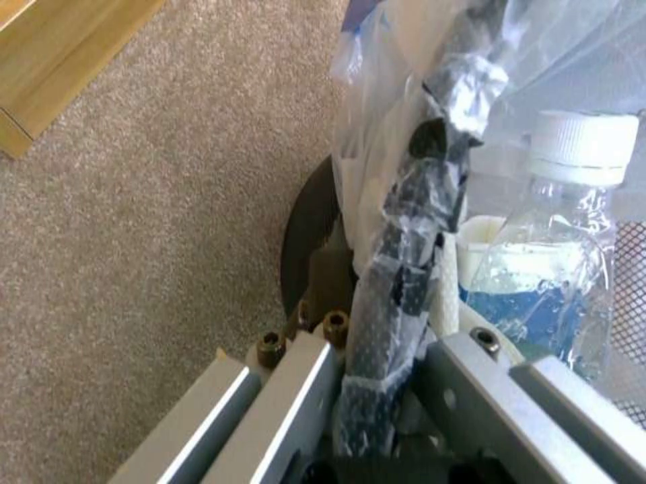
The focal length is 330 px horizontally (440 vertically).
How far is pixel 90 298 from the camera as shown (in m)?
0.271

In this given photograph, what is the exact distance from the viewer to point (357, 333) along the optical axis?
0.091 m

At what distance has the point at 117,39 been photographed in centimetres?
28.6

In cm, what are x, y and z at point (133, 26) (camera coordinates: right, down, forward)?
(-16.9, -14.6, 29.4)

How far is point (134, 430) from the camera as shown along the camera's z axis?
27.2 cm

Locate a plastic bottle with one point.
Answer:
(564,234)

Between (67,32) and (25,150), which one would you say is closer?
(67,32)

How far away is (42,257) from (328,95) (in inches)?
11.48

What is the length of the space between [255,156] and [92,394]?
211 millimetres

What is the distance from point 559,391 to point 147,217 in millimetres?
305

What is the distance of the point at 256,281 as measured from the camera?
1.062 ft

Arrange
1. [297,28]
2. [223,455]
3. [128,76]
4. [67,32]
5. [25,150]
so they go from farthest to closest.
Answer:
[297,28], [128,76], [25,150], [67,32], [223,455]

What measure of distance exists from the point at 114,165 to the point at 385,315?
0.951 feet

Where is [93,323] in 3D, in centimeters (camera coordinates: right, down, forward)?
(-18.8, 5.1, 27.0)

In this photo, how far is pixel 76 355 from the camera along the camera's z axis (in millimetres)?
263

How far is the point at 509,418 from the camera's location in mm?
72

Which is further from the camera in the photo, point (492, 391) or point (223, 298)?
point (223, 298)

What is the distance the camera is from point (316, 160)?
36.0cm
